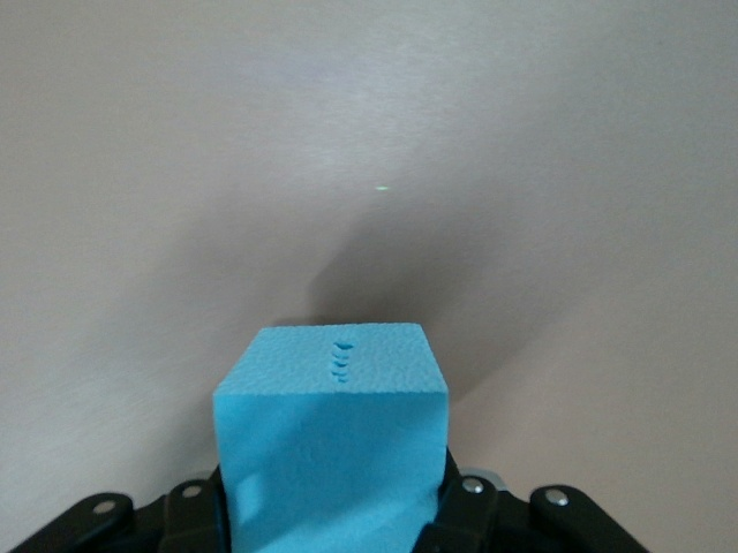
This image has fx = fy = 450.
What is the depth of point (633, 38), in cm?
17.6
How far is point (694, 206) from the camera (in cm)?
19.0
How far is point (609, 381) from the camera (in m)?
0.203
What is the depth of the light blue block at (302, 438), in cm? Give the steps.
Actual size ≈ 5.8 cm
Endpoints: (217, 438), (446, 438)
Apparent size = 446 − 217 = 229 px
Depth = focal length × actual size / apparent size = 450 × 5.8 / 229 = 11.4 cm
